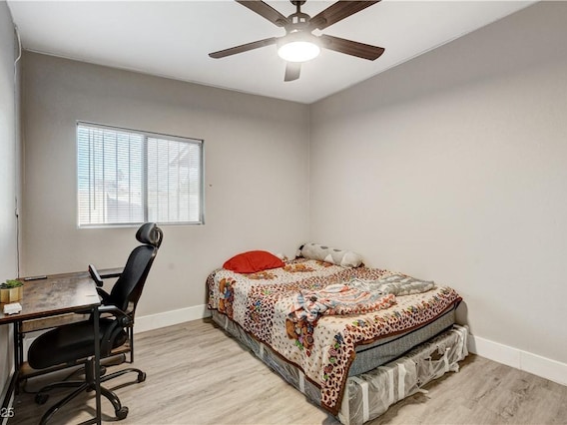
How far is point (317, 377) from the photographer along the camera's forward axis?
6.65 feet

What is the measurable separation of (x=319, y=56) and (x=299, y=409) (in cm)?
306

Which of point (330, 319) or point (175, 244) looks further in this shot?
point (175, 244)

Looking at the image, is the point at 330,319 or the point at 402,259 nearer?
the point at 330,319

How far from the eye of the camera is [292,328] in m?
2.29

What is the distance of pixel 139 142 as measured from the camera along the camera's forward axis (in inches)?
132

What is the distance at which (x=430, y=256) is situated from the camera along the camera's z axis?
3.10 meters

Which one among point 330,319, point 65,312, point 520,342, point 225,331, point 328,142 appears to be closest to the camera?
point 65,312

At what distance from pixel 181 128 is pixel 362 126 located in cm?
218

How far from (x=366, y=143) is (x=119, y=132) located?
9.21 ft

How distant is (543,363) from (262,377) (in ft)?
7.02

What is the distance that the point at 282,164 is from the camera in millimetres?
4364

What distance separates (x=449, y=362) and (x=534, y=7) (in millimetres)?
2828

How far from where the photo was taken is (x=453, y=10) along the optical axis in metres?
2.41

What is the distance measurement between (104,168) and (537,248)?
13.0 ft

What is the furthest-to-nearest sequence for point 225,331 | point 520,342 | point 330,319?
1. point 225,331
2. point 520,342
3. point 330,319

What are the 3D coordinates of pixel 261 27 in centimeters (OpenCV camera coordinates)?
(-19, -152, 253)

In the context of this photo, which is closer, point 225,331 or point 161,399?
point 161,399

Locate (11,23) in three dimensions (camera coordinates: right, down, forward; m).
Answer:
(-2.05, -1.43, 2.28)

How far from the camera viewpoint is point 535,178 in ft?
7.92

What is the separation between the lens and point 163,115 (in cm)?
343

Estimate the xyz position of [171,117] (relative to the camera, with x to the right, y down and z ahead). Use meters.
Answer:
(-1.28, -1.08, 3.48)

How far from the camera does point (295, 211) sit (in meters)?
4.50
